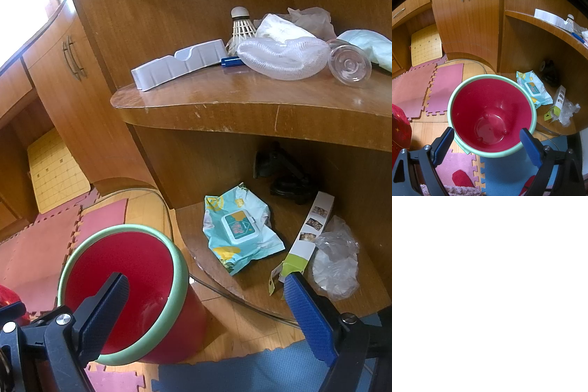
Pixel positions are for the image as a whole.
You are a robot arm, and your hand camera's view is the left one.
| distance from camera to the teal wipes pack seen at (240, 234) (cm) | 43 |
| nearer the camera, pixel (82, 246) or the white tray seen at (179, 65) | white tray seen at (179, 65) |
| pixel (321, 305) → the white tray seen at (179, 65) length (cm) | 26 |
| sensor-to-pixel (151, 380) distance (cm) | 36 |
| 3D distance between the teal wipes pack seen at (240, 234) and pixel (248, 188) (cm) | 15 |
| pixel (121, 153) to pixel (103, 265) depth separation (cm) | 33 |
